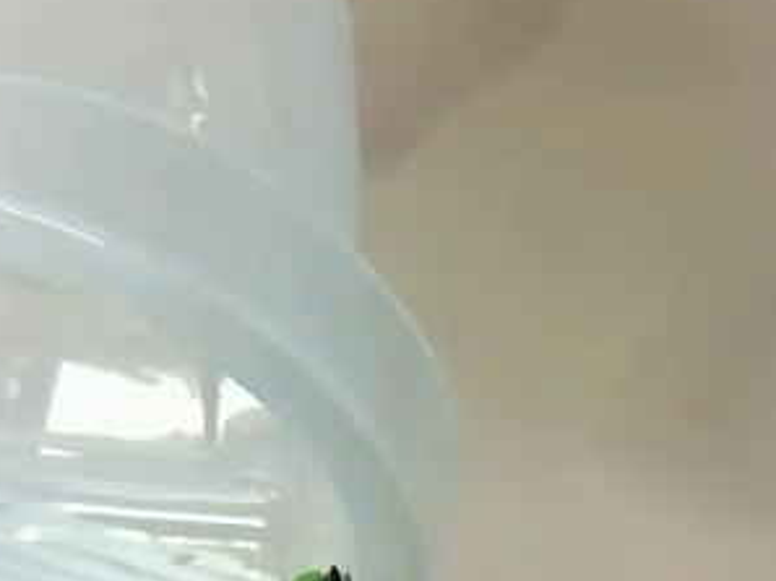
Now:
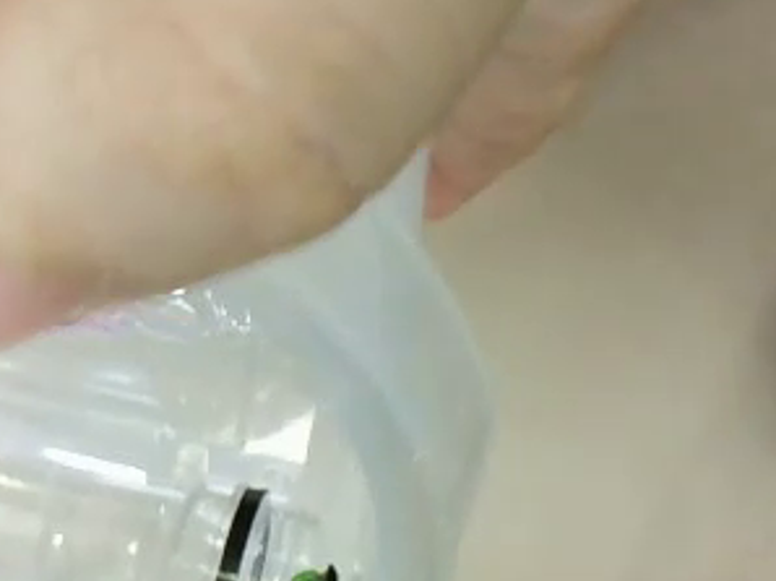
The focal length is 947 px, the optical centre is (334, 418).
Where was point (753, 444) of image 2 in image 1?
out of view
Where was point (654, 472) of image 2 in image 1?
[705, 175]
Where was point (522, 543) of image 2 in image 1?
[525, 282]
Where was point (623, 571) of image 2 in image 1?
[653, 330]
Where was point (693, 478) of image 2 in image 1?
[753, 186]
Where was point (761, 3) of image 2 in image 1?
out of view
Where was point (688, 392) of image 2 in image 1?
[754, 55]
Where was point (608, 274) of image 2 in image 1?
out of view
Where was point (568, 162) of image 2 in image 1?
out of view
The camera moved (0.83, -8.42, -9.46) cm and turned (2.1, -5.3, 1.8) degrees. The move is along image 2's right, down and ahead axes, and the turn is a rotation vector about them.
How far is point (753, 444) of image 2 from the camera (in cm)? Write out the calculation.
In image 1: out of view, so can't triangulate
Estimated depth ≈ 31.8 cm
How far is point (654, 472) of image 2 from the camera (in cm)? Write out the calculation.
In image 1: (705, 175)
Lens distortion: too large to triangulate
Estimated depth ≈ 33.6 cm
